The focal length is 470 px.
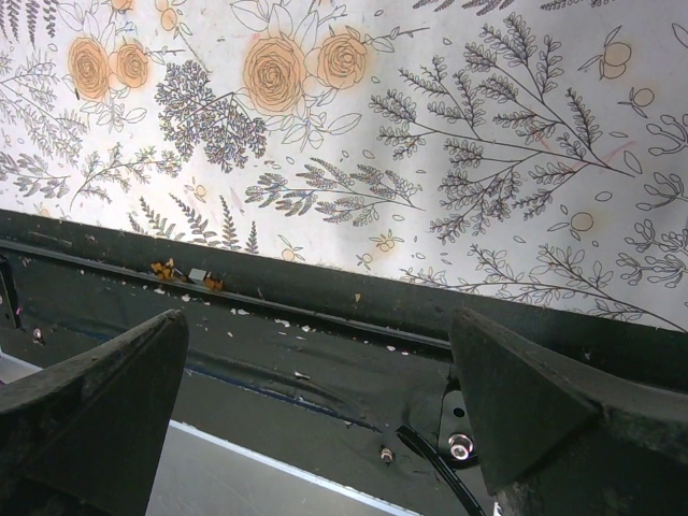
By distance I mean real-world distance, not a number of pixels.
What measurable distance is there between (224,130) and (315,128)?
62mm

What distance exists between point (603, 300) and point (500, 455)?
0.467 feet

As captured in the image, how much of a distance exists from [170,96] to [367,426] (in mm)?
244

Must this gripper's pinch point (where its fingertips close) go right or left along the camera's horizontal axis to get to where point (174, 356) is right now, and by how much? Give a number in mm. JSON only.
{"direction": "left", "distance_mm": 42}

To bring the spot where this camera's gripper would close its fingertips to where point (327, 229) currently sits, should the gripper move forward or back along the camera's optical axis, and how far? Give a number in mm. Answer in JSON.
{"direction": "forward", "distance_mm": 122}

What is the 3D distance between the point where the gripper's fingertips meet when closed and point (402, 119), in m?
0.128

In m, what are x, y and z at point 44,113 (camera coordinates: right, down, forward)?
(-0.226, -0.109, 0.337)

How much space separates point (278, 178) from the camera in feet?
0.897

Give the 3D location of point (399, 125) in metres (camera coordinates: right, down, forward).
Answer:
(0.027, -0.066, 0.235)

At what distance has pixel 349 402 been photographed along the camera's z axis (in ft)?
0.993

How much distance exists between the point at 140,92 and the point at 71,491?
275 millimetres

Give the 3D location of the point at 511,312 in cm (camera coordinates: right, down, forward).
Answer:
(9.0, 3.0, 25.6)

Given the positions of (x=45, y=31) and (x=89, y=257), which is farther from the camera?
(x=89, y=257)

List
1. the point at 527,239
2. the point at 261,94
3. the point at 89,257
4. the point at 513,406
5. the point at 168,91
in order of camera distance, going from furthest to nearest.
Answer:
1. the point at 89,257
2. the point at 168,91
3. the point at 261,94
4. the point at 527,239
5. the point at 513,406

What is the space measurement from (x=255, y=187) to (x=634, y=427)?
0.246 m

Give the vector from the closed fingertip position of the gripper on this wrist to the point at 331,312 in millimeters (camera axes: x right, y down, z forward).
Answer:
(0, 16, 162)

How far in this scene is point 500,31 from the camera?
0.205m

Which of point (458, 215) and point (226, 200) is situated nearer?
point (458, 215)

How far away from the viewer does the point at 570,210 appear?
21.6cm

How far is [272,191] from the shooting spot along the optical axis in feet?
0.911

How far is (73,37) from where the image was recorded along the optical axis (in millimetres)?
303

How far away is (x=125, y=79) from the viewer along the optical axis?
296 mm

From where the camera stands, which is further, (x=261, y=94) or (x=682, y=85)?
(x=261, y=94)

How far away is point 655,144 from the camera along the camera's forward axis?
7.70 inches

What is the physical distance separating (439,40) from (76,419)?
0.682 feet

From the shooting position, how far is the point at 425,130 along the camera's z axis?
0.757 ft

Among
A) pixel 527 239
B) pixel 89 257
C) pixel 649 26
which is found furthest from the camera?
pixel 89 257
